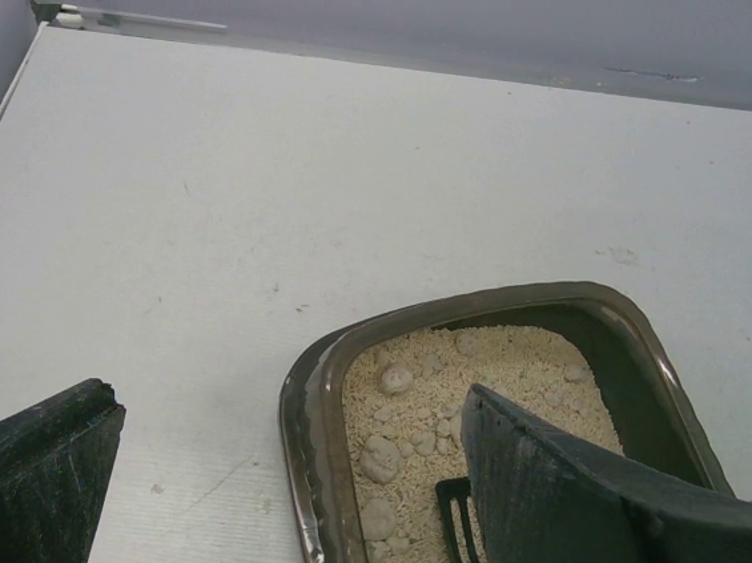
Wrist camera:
Along the gripper's forward direction, how far do the fingertips have left to the beige granules at (435, 386)? I need it in cm. A rough figure will do. Answer in a sentence.
=> Projected onto the approach axis, the distance from the fingertips to the beige granules at (435, 386) comes to 15 centimetres.
The beige granules at (435, 386) — left of the gripper or not? Return a boolean.
=> False
